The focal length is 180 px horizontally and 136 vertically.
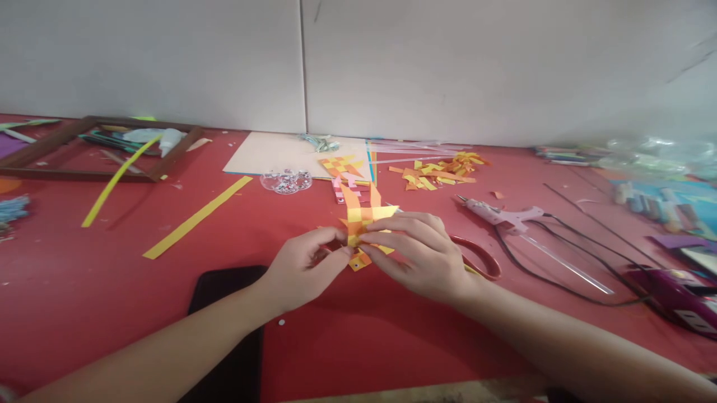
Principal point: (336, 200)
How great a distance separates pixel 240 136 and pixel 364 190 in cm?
35.1

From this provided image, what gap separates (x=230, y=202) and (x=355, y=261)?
0.241m

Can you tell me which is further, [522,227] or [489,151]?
[489,151]

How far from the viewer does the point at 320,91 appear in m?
0.407

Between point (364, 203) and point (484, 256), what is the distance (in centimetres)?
21.4

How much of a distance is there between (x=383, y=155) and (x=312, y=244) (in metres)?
0.370

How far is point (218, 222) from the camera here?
273mm

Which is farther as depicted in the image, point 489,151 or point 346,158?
point 489,151

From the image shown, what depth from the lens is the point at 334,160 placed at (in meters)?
0.395

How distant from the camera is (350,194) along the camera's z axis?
0.196 meters

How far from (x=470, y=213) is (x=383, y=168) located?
21.0cm

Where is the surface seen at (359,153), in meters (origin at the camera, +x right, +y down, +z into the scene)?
(0.055, -0.151, 0.427)

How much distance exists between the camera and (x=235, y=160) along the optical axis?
1.211 ft

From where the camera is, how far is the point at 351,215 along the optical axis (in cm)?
19.1

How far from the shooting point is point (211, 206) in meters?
0.289

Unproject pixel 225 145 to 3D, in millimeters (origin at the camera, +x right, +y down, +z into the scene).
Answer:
(-254, -167, 403)

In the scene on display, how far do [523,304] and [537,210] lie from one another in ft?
0.886

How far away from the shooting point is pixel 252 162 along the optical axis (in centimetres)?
36.7

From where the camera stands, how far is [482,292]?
0.174m

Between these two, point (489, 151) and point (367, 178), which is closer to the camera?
point (367, 178)

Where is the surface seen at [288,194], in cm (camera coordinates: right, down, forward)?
(-8.8, -1.2, 31.9)
